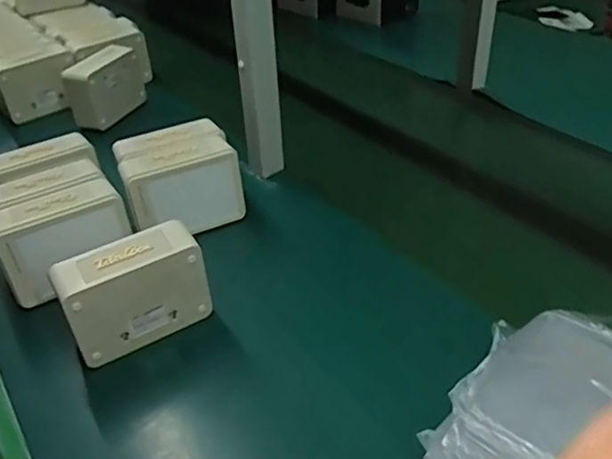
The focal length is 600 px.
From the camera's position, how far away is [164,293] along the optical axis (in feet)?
1.941

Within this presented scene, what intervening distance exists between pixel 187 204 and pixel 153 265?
16.4 centimetres

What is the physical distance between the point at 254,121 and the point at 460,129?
17.11 inches

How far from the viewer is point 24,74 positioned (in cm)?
106.9

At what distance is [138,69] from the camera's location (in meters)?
1.005

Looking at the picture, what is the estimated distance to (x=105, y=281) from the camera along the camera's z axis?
0.550m

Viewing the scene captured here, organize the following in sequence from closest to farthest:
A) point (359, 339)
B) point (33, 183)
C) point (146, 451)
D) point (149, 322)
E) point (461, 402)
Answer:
point (461, 402)
point (146, 451)
point (149, 322)
point (33, 183)
point (359, 339)

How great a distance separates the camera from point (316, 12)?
1.357m

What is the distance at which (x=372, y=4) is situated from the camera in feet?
4.124

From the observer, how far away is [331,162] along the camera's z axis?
35.42 inches

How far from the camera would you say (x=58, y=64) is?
1.070 meters

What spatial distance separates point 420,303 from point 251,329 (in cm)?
34.9

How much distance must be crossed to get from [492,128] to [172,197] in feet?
2.057

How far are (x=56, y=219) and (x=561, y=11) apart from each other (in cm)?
215.0

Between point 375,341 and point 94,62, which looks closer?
point 94,62

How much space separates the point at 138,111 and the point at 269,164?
0.361m

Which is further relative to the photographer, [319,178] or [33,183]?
[319,178]

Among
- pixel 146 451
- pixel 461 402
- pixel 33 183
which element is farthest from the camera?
pixel 33 183

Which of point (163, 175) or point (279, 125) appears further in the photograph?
point (279, 125)

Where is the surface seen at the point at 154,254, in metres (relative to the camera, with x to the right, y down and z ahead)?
(-0.145, 0.024, 0.569)

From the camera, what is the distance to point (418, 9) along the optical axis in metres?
1.364

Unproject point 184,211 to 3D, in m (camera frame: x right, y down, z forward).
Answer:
(-0.147, -0.022, 0.721)

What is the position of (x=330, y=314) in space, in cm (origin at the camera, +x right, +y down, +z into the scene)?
(4.3, 15.1, 105.9)
